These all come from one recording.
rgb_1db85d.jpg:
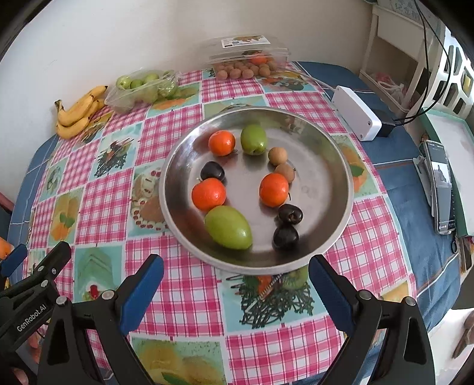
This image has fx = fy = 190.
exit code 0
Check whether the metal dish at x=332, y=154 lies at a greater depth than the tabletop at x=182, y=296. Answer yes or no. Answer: yes
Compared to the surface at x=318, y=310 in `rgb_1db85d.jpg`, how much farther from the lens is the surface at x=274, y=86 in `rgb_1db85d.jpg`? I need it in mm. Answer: 189 mm
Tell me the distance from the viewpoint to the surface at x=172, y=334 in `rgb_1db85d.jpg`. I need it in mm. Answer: 153 mm
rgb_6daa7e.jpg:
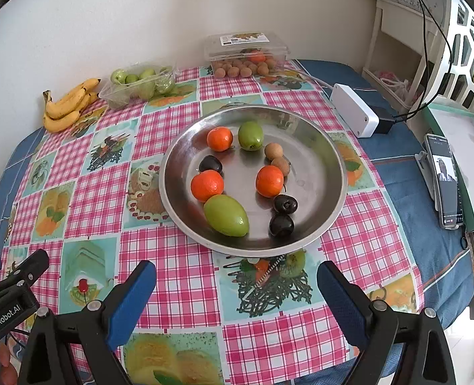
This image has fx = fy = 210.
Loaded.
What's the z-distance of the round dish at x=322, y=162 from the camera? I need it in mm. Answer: 267 mm
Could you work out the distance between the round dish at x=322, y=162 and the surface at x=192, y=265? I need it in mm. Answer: 216 mm
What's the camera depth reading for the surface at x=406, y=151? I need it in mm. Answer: 294 mm
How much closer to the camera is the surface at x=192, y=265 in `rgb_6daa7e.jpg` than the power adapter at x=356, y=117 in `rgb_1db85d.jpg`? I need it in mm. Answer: 41 mm
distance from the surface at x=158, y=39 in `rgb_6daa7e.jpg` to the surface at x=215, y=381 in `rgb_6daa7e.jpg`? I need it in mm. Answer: 673 mm
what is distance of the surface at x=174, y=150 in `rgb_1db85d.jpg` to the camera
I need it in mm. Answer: 238 mm
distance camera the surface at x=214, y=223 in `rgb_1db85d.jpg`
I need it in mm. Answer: 185 mm
